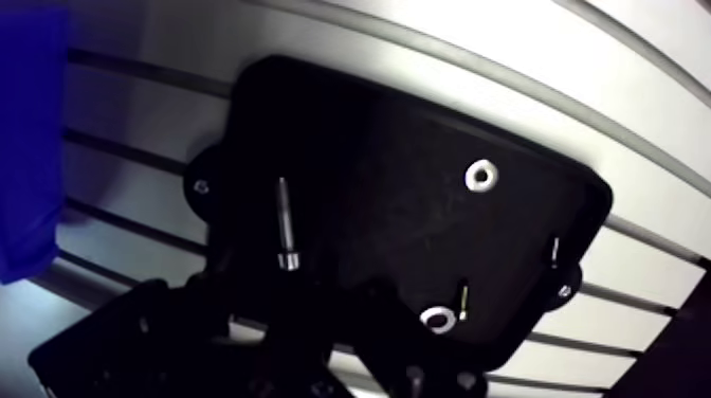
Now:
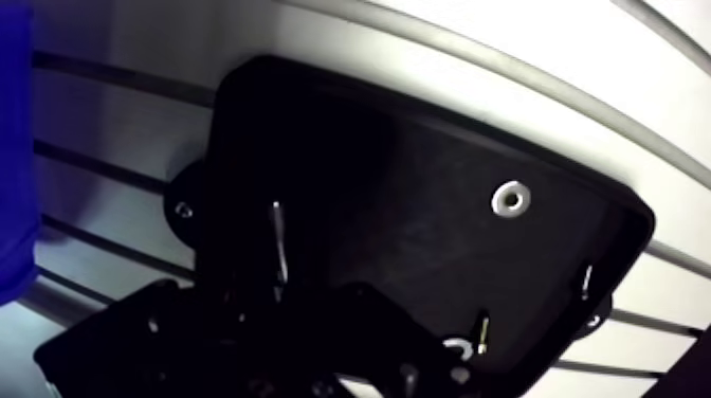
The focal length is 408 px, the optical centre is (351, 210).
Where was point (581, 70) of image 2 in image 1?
[539, 65]
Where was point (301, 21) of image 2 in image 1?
[305, 28]
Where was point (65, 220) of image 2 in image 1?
[89, 203]
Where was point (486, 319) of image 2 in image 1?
[465, 287]
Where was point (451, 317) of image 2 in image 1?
[433, 285]
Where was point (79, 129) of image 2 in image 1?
[108, 118]
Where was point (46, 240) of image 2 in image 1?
[68, 222]
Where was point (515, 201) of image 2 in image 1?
[485, 178]
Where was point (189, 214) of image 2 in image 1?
[206, 190]
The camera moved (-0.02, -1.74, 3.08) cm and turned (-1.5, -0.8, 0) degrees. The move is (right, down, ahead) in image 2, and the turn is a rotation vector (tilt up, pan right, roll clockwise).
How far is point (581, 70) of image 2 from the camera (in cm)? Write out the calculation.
In image 1: (539, 65)
Lens distortion: too large to triangulate
Estimated depth ≈ 13.9 cm
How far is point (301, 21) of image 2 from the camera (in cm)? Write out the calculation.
In image 1: (305, 28)
Lens distortion: too large to triangulate
Estimated depth ≈ 14.0 cm
